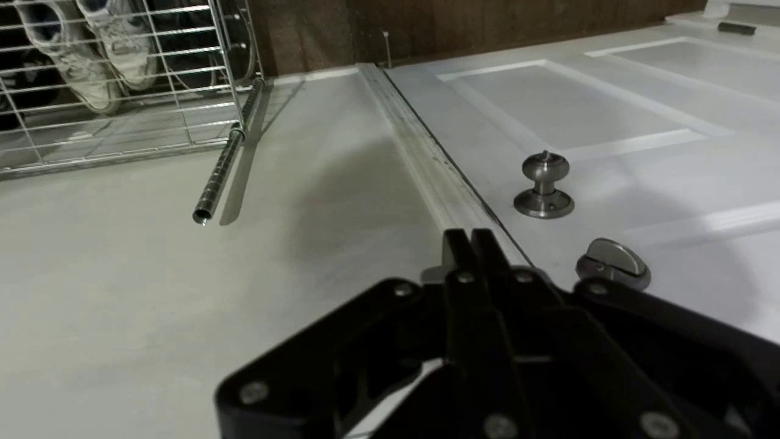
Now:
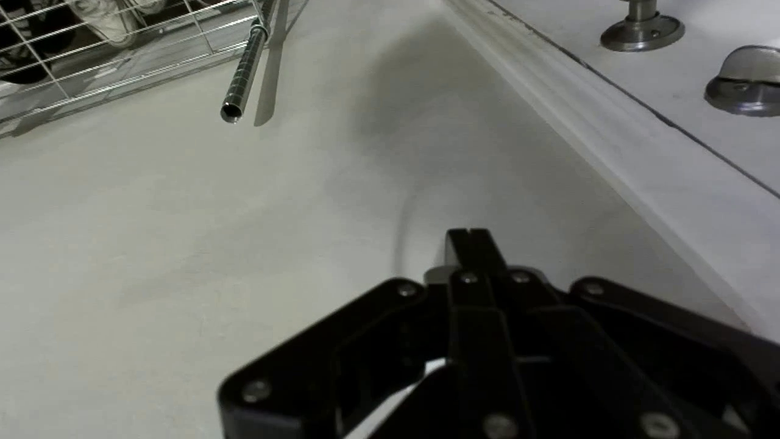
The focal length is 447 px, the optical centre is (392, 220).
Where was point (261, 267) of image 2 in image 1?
[209, 368]
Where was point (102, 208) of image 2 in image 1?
[62, 285]
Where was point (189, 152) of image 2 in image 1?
[155, 241]
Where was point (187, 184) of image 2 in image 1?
[149, 274]
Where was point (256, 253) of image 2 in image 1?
[206, 353]
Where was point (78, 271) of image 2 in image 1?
[32, 348]
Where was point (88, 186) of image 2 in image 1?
[49, 259]
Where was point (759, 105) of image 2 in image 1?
hidden
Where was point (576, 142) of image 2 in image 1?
hidden
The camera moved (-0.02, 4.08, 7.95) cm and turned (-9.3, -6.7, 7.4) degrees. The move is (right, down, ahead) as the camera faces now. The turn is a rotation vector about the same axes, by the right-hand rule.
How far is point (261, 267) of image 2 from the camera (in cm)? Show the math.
In image 1: (209, 368)
Lens distortion: small
Corrected for the turn = (209, 368) rotated by (9.3, 6.7, -7.4) degrees = (288, 304)
Shift in y = 304 - 267 = 37 px
Pixels from centre = 304 - 220 = 84 px
Depth = (focal length * move down - pixels from centre * move ahead) / shift = (447 * 4.08 - 84 * 7.95) / 37 = (1823.76 - 667.8) / 37 = 1155.96 / 37 = 31.2 cm
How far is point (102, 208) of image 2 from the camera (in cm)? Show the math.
In image 1: (62, 285)
Lens distortion: small
Corrected for the turn = (62, 285) rotated by (9.3, 6.7, -7.4) degrees = (146, 245)
Shift in x = 146 - 102 = 44 px
Pixels from centre = 146 - 392 = -246 px
Depth = (focal length * move right - pixels from centre * move ahead) / shift = (447 * (-0.02) - (-246) * 7.95) / 44 = (-8.94 - (-1955.7)) / 44 = 1946.76 / 44 = 44.2 cm
